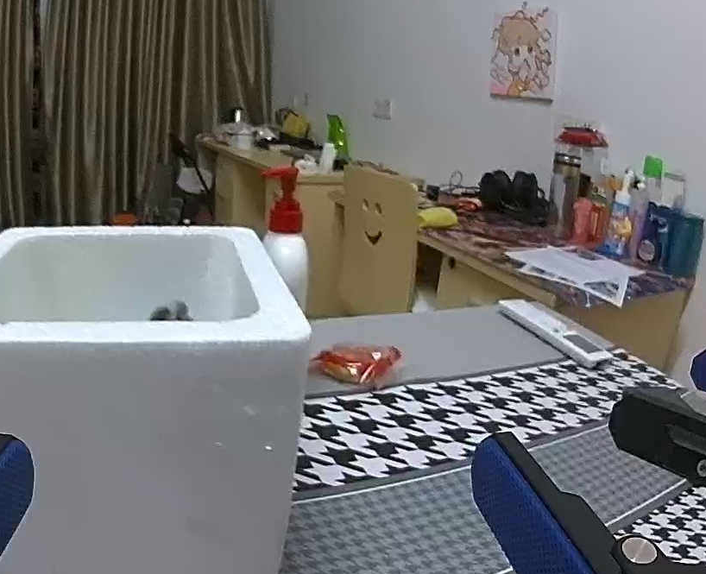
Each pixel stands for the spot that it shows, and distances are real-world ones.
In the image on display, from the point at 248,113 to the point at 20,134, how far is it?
1.671 m

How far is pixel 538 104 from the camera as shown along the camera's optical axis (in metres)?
1.559

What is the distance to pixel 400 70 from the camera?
2.241m

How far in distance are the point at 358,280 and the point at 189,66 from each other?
2.781 m

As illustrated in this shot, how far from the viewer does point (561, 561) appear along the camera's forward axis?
7.7 centimetres

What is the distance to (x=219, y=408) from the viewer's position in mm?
206

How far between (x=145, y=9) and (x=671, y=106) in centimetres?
337.7

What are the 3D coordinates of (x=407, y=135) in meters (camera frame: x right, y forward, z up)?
(0.252, 2.241, 0.651)

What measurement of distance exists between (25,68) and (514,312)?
11.876ft

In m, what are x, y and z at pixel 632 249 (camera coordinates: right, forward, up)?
(0.705, 1.198, 0.090)

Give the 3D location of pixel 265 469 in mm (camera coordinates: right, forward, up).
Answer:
(-37, 224, -81)

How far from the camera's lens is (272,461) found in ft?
0.733

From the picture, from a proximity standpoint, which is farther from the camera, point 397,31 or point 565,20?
point 397,31

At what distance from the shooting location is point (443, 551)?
1.012 feet

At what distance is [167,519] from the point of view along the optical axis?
0.219 metres

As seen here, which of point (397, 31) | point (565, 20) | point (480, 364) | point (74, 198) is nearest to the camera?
point (480, 364)

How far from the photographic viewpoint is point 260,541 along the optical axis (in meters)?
0.240

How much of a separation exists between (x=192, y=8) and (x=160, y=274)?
372.8 cm

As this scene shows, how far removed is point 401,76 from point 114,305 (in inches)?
84.88

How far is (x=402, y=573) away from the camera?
28.8 cm

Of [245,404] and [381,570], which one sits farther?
[381,570]

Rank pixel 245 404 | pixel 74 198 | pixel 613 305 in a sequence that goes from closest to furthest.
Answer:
pixel 245 404 < pixel 613 305 < pixel 74 198

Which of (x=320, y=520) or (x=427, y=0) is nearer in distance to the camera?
(x=320, y=520)
